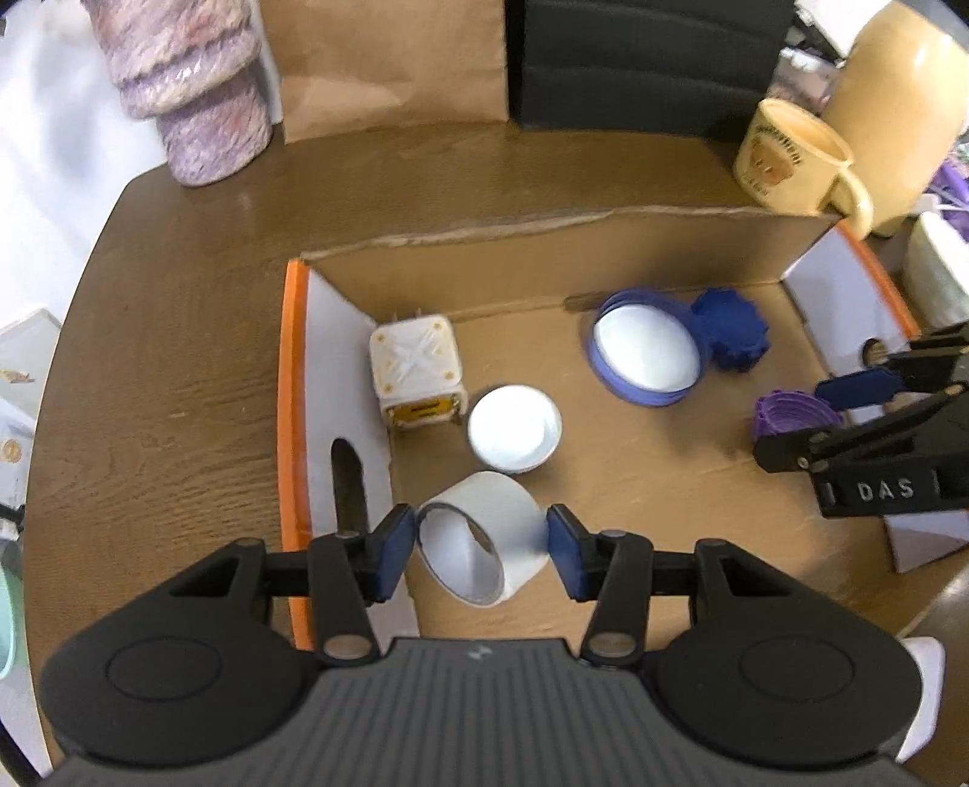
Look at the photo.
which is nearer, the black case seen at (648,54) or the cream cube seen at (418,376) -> the cream cube
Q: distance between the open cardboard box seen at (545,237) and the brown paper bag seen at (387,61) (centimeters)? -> 25.0 centimeters
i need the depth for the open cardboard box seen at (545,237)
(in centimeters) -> 20.8 centimeters
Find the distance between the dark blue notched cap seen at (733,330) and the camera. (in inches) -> 9.1 inches
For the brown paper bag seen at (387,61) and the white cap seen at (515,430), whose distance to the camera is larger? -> the brown paper bag
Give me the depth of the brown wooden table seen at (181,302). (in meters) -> 0.268 meters
